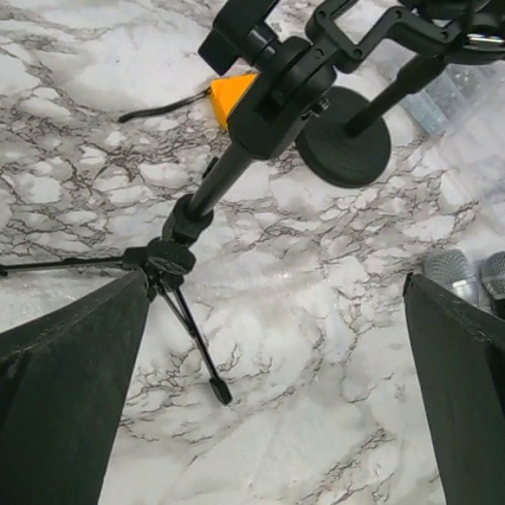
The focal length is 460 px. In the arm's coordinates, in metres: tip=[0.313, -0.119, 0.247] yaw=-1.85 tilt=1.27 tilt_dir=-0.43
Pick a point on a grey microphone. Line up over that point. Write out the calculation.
Grey microphone: pixel (448, 267)
Spot straight below the gripper: (154, 350)
Gap right in the picture ≈ 0.257 m
Gap up in the picture ≈ 0.084 m
Picture right, in the arm's axes = (cos(yaw), sin(yaw)) = (cos(-1.85), sin(-1.85)) = (-0.276, -0.961)
Picture up, in the arm's axes = (-sin(yaw), cos(yaw)) = (0.961, -0.276)
Move = gap right × picture right + gap up × picture up = 0.257 × (-0.276, -0.961) + 0.084 × (0.961, -0.276) = (0.010, -0.270) m
New position = tip + move = (0.313, -0.119) + (0.010, -0.270) = (0.323, -0.389) m
Length of the move = √(0.010² + (-0.270)²) = 0.270 m
Lined up to begin with (within 0.02 m)? 0.270 ≥ 0.02, so no
